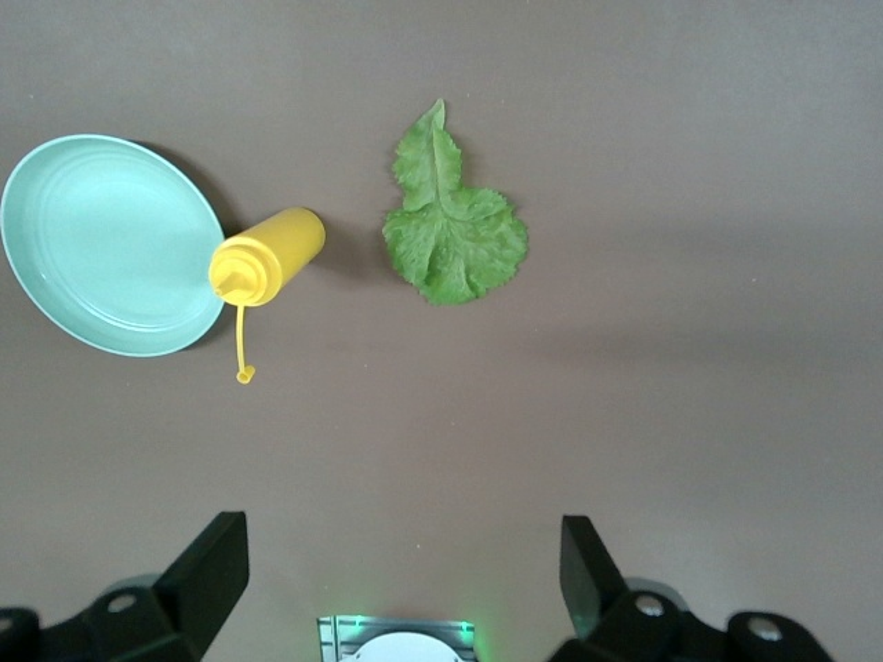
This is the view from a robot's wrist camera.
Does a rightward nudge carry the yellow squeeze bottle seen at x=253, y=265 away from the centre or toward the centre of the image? Toward the centre.
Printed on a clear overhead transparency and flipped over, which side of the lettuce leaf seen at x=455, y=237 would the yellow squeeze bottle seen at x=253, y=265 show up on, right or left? Right.
